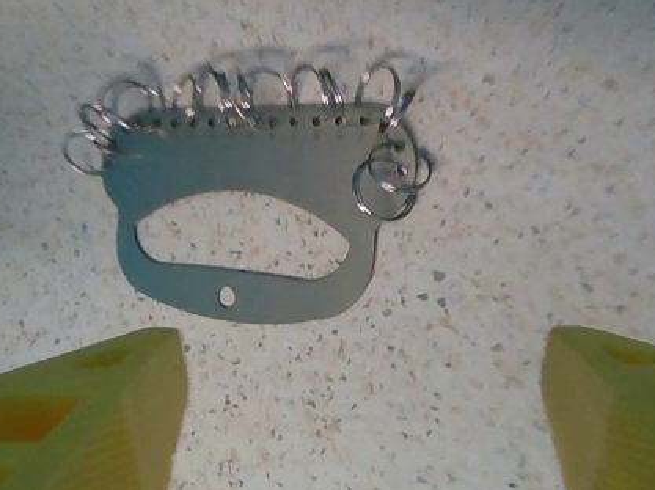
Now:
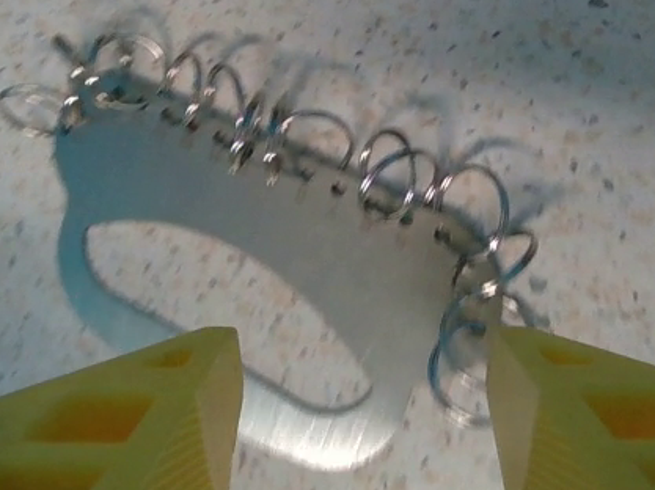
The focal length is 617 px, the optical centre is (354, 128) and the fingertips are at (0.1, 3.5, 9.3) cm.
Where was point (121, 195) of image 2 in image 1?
[153, 191]
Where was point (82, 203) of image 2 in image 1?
[128, 207]
